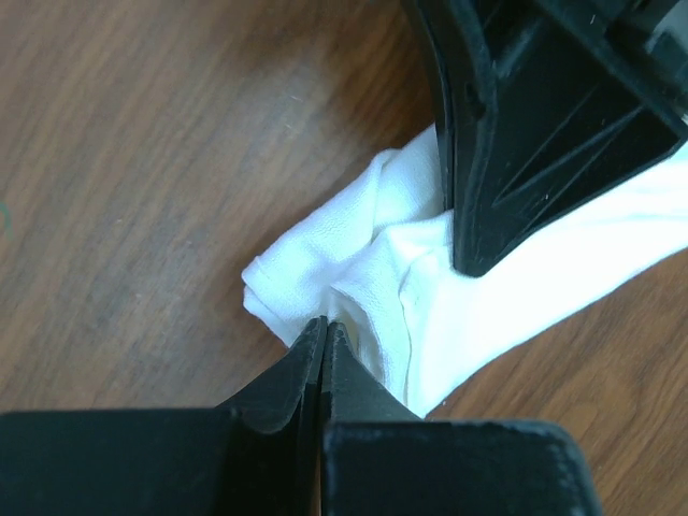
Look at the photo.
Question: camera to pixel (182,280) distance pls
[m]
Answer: Roughly 0.162 m

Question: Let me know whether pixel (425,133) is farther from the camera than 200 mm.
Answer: No

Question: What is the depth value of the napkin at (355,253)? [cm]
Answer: Roughly 15.6 cm

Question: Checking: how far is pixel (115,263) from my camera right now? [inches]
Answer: Roughly 6.2 in

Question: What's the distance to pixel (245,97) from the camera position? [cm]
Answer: Roughly 15.6 cm

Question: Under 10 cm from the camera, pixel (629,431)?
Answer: No

